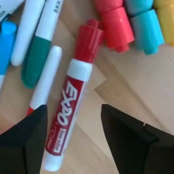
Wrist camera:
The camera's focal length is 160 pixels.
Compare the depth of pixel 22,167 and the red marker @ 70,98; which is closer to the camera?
Pixel 22,167
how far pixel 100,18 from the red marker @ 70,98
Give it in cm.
6.0 cm
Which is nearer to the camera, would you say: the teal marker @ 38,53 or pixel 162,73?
The teal marker @ 38,53
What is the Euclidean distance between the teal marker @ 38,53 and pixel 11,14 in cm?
3.4 cm
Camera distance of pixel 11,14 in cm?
10.5 cm
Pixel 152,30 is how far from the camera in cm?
11.0 cm
